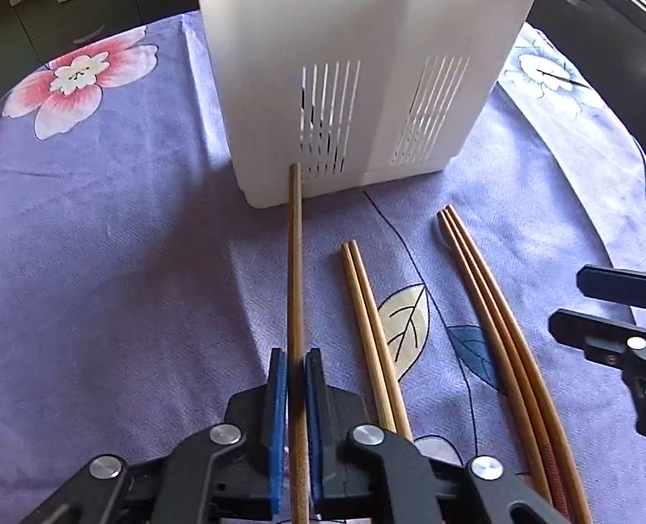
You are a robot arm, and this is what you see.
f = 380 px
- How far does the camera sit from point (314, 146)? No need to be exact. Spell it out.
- Seven inches
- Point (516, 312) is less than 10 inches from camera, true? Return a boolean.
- True
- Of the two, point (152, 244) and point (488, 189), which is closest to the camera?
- Point (152, 244)
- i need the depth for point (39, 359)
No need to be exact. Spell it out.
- Six inches
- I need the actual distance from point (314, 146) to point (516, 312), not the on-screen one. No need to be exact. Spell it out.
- Six inches
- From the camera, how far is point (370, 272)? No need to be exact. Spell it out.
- Eight inches
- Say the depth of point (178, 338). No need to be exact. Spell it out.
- Seven inches
